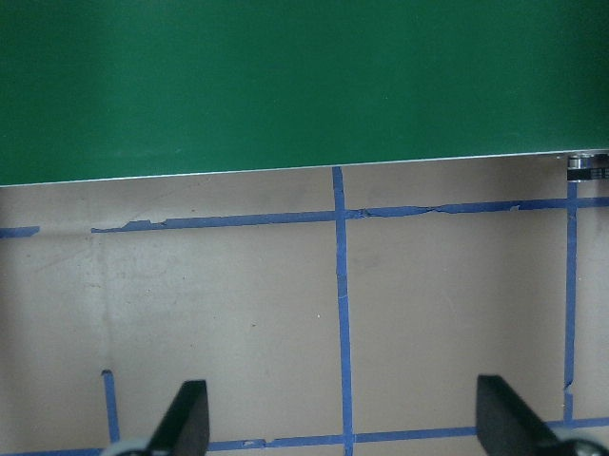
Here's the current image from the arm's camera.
**Question:** Tell me if pixel (102, 380) is nearer to the camera than 8 inches. Answer in JSON.
**Answer:** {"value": false}

**Question:** What is the distance between the camera and pixel (107, 360), in inches? Answer in JSON.
**Answer:** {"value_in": 17.8}

**Question:** Please report the distance between the lens and pixel (11, 154). Report lengths in inches. Answer in JSON.
**Answer:** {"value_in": 14.3}

**Question:** how far is it pixel (303, 431) to pixel (102, 380)
Report lengths in inches. Answer in JSON.
**Answer:** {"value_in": 8.5}

**Question:** Does pixel (325, 256) sit beyond the 30 inches mark from the camera? Answer in JSON.
**Answer:** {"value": false}

**Question:** Is pixel (303, 431) in excess of 34 inches from the lens? Answer in JSON.
**Answer:** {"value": false}

